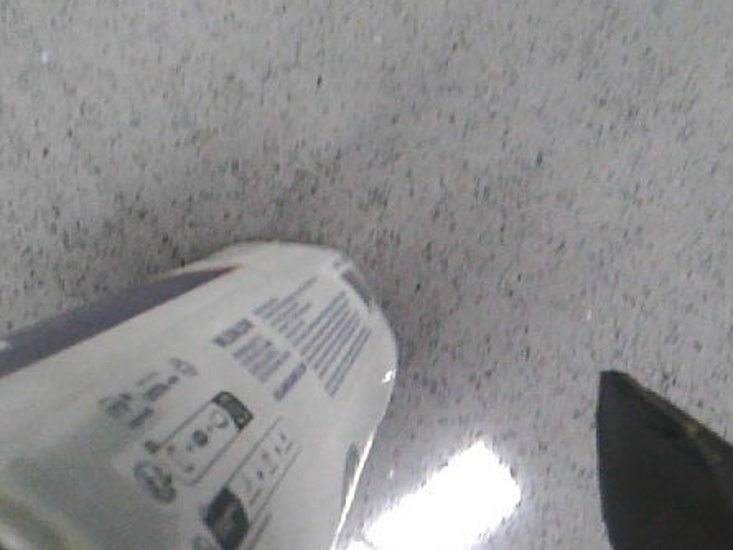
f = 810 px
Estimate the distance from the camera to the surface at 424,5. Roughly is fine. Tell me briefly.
Its depth is about 315 millimetres.
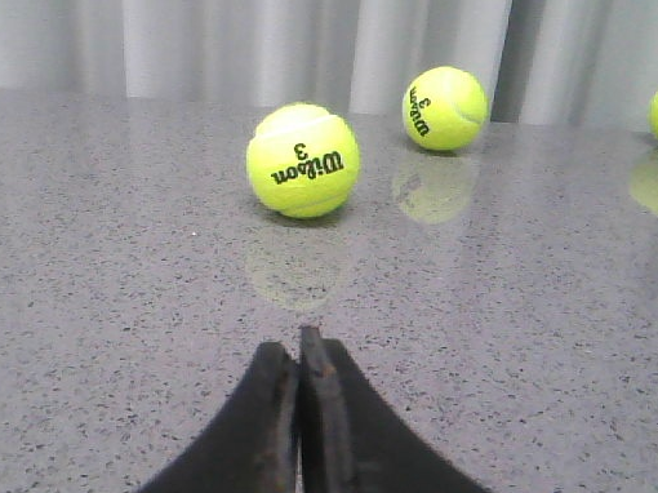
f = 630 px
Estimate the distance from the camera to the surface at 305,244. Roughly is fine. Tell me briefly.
Its depth is about 351 millimetres.
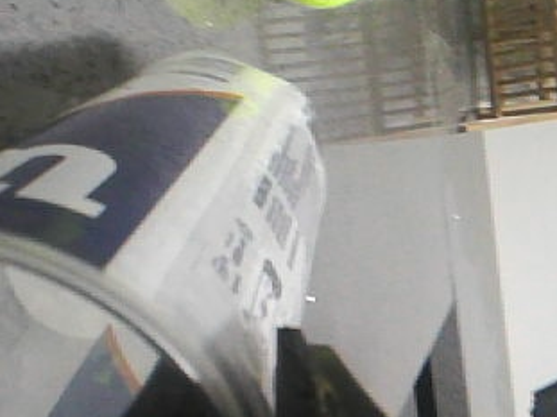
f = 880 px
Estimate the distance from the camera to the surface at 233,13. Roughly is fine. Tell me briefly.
Its depth is about 405 millimetres.
